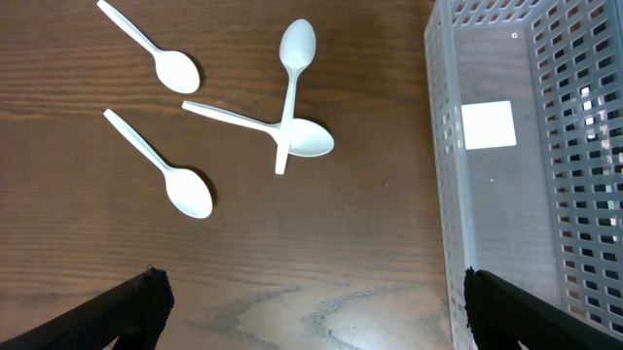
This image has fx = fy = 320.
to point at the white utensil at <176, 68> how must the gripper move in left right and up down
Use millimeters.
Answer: Needs 144 mm to the left and 27 mm up to point at the white utensil at <176, 68>.
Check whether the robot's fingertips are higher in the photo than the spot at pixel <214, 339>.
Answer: Yes.
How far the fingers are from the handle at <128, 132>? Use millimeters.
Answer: 322 mm.
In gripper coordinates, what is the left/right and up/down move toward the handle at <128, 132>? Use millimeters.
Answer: The sideways and vertical offset from the gripper's axis to the handle at <128, 132> is 198 mm to the left and 35 mm down.
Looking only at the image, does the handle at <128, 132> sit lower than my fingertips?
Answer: No.
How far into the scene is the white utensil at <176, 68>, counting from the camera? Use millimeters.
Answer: It's roughly 332 mm from the lens.
